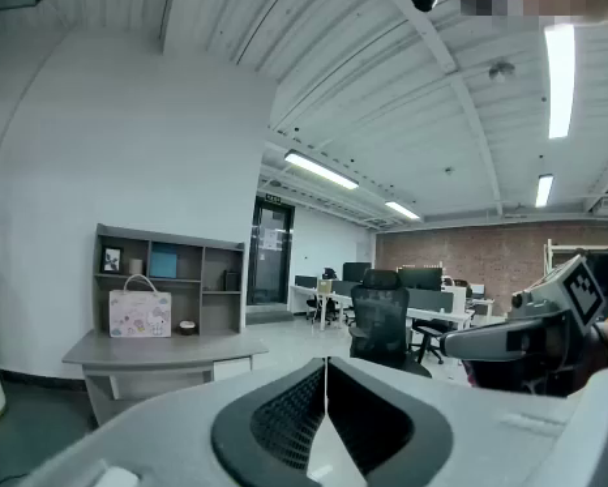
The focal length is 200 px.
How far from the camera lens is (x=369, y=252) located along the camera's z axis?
5.64 metres

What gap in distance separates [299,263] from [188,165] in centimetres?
356.1

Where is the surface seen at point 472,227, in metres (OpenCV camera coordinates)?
(3.985, -0.467, 3.718)

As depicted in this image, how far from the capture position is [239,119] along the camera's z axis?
1.44 metres

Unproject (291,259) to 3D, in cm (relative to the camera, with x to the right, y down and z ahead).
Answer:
(-28.6, 35.3, 447.7)

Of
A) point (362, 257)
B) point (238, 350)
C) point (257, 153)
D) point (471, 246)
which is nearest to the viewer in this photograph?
point (238, 350)

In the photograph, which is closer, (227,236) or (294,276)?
(227,236)

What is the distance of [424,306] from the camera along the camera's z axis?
1.97m

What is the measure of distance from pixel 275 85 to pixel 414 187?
2948 mm

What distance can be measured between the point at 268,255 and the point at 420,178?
11.031 ft

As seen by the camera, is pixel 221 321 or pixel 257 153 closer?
pixel 221 321

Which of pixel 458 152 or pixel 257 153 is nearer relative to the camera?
pixel 257 153

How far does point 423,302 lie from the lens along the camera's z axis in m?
1.99

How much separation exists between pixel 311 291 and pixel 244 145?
9.527 feet

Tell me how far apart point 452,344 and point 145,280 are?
4.229 ft

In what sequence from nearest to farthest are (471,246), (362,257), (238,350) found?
(238,350)
(471,246)
(362,257)

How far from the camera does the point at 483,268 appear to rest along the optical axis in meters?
3.37

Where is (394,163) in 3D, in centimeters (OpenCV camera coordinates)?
(136.7, -126.3, 277.0)

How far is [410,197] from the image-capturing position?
3.81 metres

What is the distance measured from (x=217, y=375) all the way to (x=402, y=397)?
1104 mm

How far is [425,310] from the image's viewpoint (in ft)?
6.41

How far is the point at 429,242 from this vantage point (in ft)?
14.79

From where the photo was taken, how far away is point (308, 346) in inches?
105.45
